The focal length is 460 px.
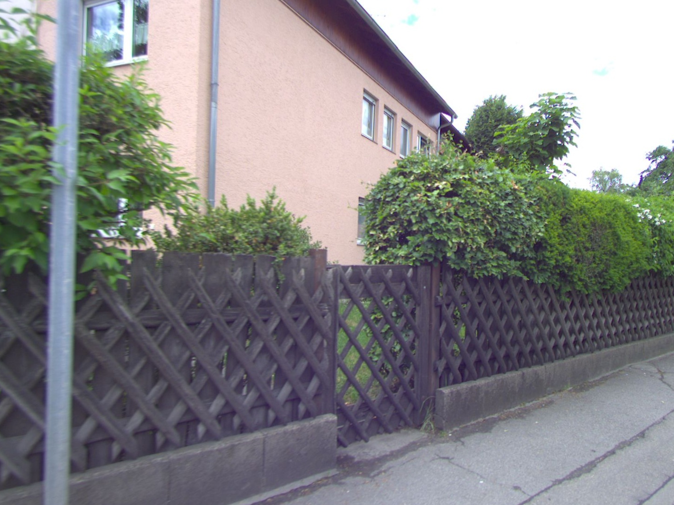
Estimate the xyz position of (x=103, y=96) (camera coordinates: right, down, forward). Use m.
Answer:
(-1.09, -0.70, 2.25)

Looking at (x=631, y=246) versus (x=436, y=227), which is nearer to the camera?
(x=436, y=227)

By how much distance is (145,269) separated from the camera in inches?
89.2

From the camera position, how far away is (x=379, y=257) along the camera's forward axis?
12.8ft

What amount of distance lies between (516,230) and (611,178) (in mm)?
79740

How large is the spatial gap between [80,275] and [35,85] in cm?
88

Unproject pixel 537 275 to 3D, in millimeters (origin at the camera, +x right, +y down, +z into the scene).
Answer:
(1854, 202, 4121)

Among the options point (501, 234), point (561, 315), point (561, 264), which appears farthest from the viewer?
point (561, 315)

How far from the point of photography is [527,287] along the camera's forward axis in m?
4.21

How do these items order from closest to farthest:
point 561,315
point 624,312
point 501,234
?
1. point 501,234
2. point 561,315
3. point 624,312

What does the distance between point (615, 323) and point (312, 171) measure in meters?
6.18

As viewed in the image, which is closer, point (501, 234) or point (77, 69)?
point (77, 69)

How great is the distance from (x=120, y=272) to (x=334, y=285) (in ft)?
3.84

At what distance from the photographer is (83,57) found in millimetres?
1877

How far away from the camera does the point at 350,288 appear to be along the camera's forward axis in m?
3.12

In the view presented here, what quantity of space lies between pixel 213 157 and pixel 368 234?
150 inches

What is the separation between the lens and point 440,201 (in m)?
3.59

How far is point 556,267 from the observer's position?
4279 mm

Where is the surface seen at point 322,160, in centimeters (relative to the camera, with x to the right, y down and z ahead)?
(-29, -188, 982)

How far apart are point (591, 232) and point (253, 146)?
546cm

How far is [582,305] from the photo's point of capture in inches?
188

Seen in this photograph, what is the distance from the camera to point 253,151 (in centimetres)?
789

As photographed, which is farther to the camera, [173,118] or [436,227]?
[436,227]
